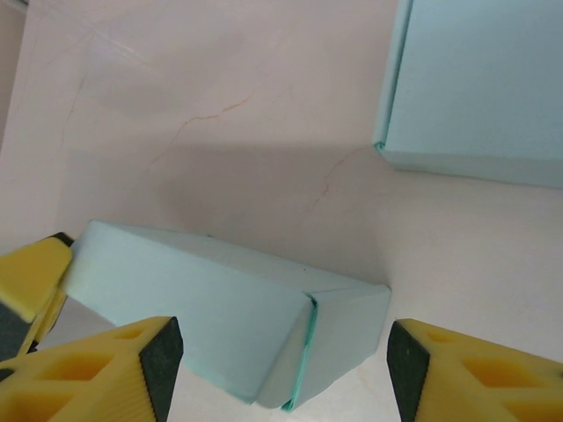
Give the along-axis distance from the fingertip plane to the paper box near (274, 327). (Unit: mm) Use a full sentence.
Ignoring sideways offset, the paper box near (274, 327) is ahead of the fingertips along the approach axis by 19 millimeters.
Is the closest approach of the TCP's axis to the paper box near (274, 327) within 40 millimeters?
Yes.
